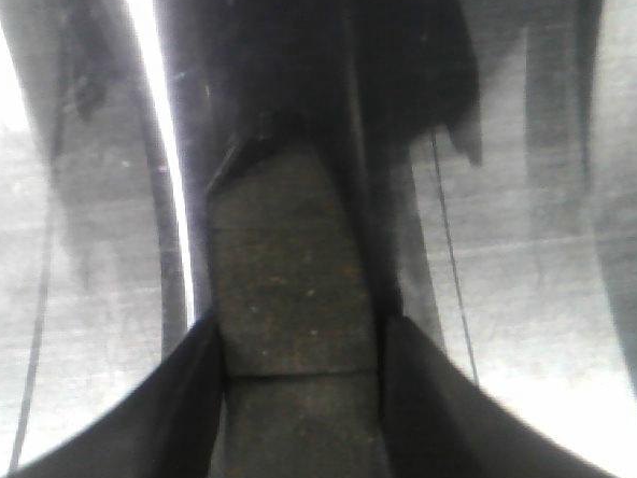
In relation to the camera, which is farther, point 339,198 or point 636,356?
point 636,356

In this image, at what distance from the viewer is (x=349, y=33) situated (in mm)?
113

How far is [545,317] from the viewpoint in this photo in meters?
0.132

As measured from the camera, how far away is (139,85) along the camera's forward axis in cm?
11.5

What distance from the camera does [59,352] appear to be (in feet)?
0.421

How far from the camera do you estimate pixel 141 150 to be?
118mm

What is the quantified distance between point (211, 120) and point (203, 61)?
0.49 inches

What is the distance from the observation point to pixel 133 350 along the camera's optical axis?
0.129 metres

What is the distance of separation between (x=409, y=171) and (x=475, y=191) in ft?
0.054

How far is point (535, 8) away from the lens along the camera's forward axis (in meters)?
0.113

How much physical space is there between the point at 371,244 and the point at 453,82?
0.133 feet

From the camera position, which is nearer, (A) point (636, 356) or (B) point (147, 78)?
(B) point (147, 78)

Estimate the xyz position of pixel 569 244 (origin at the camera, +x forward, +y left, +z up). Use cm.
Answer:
(12.9, -5.9, -0.1)

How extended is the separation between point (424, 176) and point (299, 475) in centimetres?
7.3

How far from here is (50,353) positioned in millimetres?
128

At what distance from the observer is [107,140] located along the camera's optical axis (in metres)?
0.118

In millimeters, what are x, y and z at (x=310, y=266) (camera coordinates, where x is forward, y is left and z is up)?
(113, 2, -6)

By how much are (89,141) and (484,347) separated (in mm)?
105

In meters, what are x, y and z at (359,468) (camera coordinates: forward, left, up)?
(0.120, -0.009, -0.051)

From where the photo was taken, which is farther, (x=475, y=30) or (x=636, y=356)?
(x=636, y=356)
